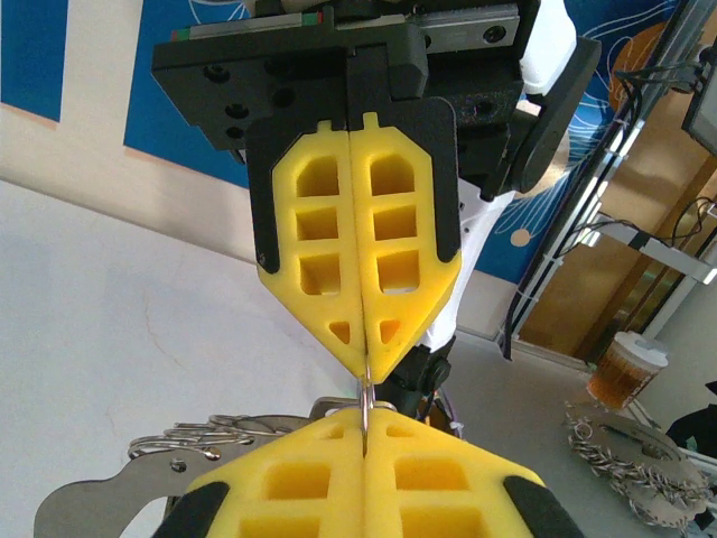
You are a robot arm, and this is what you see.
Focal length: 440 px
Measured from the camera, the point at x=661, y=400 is 207.5 centimetres away.
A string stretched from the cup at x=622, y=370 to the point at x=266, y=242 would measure 84.3 centimetres.
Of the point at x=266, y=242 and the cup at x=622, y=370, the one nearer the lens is the point at x=266, y=242.
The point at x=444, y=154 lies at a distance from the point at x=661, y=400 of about 251.5 centimetres.
